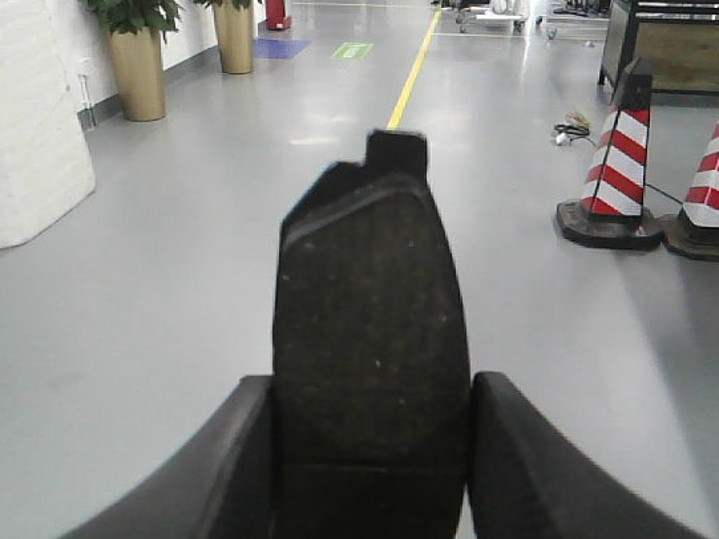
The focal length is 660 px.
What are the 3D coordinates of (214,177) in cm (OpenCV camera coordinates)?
(-68.4, -43.6, 311.0)

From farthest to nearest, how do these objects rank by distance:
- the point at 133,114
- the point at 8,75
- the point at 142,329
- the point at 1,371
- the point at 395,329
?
1. the point at 133,114
2. the point at 8,75
3. the point at 142,329
4. the point at 1,371
5. the point at 395,329

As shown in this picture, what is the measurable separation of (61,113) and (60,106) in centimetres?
2.7

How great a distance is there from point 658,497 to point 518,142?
8.134 ft

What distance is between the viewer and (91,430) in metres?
1.610

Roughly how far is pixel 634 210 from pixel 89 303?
6.410 ft

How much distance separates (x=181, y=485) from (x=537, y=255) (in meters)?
2.432

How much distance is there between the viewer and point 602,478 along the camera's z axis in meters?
0.082

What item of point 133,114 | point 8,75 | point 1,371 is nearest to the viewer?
point 1,371

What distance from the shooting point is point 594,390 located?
1.737 metres

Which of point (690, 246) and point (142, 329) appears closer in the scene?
point (142, 329)

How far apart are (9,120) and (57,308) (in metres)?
0.760

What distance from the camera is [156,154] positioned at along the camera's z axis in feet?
11.168

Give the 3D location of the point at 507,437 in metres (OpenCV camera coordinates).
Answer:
(0.021, 0.024, 0.095)

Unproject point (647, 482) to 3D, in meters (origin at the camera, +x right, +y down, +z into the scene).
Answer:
(0.637, 0.472, 1.460)

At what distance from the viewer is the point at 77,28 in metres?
3.548

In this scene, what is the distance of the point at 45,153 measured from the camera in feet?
8.461

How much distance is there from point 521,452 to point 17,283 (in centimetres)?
244.3

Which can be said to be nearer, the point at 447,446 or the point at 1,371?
the point at 447,446

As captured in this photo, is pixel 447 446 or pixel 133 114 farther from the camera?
pixel 133 114

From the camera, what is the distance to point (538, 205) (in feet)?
9.259

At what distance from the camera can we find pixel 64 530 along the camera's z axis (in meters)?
1.356

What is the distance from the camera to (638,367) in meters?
1.828
